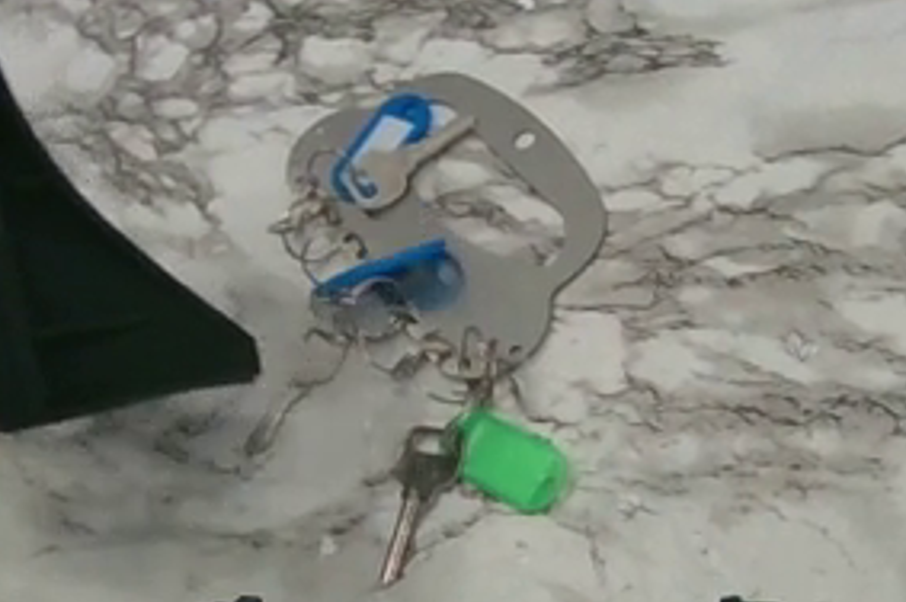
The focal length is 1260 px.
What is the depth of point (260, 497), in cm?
42.4
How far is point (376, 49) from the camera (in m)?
0.495
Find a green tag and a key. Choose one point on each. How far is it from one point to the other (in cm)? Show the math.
Green tag: at (517, 465), depth ~ 38.4 cm
Key: at (427, 472), depth ~ 40.0 cm
Offset in the image plane ~ 2.9 cm
Depth offset = 40.0 - 38.4 = 1.6 cm
Distance = sqrt(offset in the image plane**2 + depth offset**2) = sqrt(2.9**2 + 1.6**2) = 3.3 cm
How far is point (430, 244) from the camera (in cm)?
42.7
